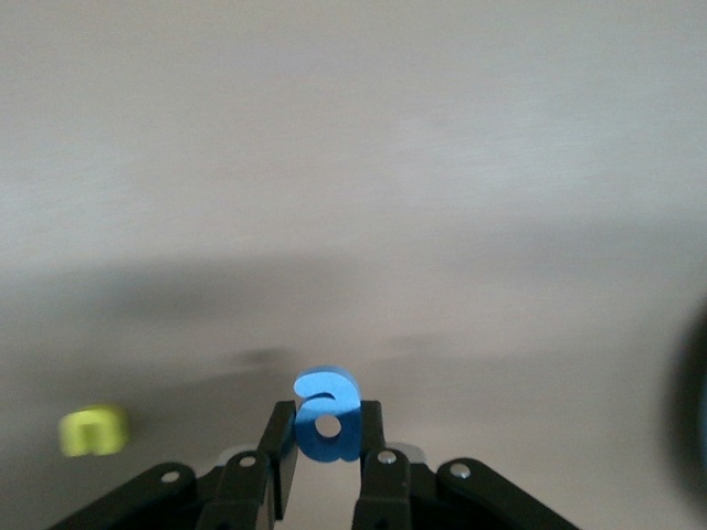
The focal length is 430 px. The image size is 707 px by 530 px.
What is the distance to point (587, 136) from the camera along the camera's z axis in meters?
0.216

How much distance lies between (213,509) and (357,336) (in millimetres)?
137

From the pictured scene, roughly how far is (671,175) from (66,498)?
36.0 centimetres

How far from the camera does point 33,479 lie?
224 millimetres

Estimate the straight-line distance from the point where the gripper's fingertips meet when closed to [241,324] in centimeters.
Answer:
7.9

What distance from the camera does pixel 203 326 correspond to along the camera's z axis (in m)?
0.218

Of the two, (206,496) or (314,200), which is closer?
(206,496)

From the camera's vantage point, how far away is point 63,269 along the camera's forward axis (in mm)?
213

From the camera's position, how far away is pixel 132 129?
8.16 inches

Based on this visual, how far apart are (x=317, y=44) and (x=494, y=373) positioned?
0.190m

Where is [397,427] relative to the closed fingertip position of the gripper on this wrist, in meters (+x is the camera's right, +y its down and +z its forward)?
(0.033, 0.026, 0.063)

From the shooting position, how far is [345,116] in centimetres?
21.1

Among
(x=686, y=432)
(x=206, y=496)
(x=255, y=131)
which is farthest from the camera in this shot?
(x=686, y=432)

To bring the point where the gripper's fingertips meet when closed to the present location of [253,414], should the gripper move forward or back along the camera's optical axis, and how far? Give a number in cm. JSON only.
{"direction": "forward", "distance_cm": 6.0}

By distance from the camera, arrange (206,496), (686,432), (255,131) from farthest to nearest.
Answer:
(686,432) → (255,131) → (206,496)

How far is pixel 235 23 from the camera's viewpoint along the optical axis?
20.5 centimetres

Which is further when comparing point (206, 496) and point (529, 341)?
point (529, 341)

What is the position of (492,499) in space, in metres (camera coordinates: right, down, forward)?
(0.031, 0.053, 0.097)

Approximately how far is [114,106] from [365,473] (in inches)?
7.94

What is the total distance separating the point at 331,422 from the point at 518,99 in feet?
0.580

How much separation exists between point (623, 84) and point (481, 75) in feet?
0.241

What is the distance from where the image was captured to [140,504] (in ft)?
0.319

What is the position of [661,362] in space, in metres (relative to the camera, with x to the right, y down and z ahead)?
(0.165, 0.052, 0.229)

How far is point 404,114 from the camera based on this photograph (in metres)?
0.212

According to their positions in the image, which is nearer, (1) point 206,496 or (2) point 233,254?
(1) point 206,496

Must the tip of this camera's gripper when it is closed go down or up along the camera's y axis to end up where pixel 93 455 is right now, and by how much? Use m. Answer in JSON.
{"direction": "down", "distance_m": 0.040}

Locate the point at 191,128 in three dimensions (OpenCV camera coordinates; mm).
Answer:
(-80, -68, 208)
